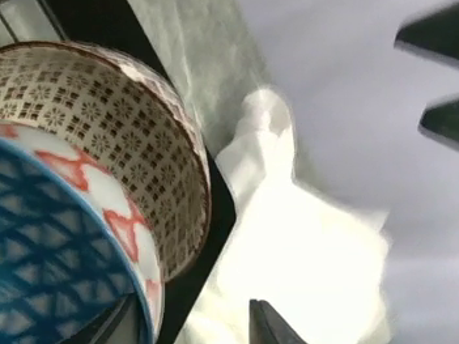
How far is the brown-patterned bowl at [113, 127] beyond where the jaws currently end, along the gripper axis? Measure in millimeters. 77 mm
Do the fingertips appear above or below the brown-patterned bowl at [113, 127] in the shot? below
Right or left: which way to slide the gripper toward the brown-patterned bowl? left
